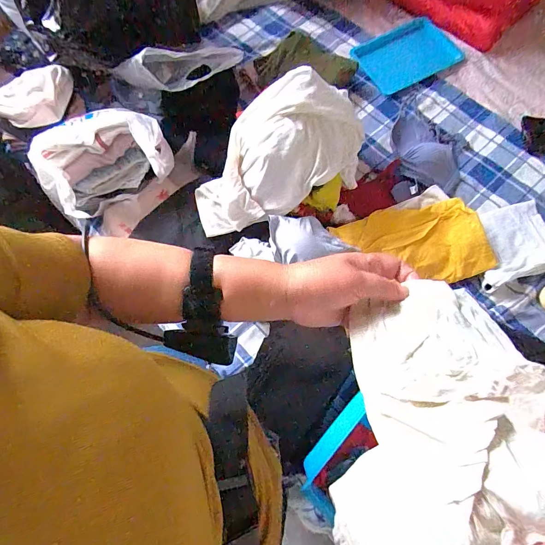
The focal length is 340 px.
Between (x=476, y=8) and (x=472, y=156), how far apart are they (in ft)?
1.503

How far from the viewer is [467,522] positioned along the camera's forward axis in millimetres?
207

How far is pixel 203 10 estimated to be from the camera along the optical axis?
1.111 metres

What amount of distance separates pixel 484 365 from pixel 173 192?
0.715 meters

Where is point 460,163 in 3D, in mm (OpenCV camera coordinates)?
(475, -275, 857)

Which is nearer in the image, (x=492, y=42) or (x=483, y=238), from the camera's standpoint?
(x=483, y=238)

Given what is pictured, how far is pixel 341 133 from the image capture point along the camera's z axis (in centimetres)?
68.3

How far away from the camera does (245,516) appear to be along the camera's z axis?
238mm

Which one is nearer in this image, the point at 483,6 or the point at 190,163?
the point at 190,163

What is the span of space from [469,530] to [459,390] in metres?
0.090

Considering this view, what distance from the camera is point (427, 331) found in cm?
28.4

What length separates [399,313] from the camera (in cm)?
30.1

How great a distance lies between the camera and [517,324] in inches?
28.27

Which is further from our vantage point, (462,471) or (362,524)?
(362,524)

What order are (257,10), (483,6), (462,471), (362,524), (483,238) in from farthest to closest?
(257,10) → (483,6) → (483,238) → (362,524) → (462,471)

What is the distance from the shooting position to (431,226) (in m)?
0.756

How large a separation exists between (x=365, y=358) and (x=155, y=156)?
0.587 meters

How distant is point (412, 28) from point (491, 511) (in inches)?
48.19

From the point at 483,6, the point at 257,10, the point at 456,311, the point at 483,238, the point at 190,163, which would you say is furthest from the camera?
the point at 257,10

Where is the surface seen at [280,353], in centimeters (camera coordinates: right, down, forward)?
(1.6, 16.2, 67.7)

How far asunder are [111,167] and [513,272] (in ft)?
2.961

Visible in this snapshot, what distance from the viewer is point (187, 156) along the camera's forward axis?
2.625 feet

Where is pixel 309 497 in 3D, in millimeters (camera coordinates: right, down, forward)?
(67, 412, 621)
